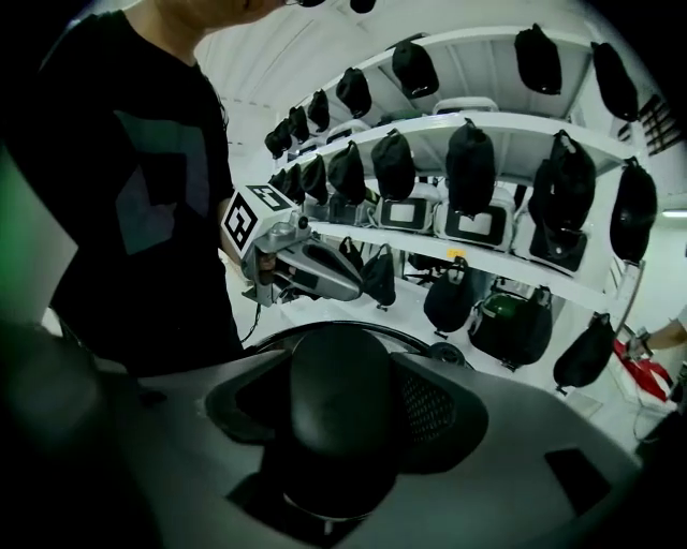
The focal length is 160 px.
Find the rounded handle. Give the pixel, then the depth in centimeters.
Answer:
[327,278], 17.5 centimeters

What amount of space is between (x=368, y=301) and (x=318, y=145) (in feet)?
3.707

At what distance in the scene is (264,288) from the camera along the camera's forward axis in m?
0.218

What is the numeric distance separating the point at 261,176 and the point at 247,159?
56.2 cm

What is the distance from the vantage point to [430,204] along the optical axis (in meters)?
0.631

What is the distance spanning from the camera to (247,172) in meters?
3.203

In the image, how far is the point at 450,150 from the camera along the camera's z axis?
0.313 m

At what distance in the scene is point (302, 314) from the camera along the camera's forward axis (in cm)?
148.4

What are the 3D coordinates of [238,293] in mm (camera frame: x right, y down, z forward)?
(-1528, 302, 2198)

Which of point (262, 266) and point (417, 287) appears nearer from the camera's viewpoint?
point (262, 266)

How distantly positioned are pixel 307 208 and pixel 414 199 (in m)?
0.790

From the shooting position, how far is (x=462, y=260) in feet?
1.350

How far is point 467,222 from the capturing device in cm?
52.1

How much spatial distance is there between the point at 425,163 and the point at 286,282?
1018mm

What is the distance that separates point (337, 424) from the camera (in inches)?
2.17

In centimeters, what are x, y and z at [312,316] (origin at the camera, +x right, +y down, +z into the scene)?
(-25.2, 40.0, 144.1)

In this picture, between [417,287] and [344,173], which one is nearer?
[344,173]

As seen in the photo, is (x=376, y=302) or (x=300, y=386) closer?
(x=300, y=386)
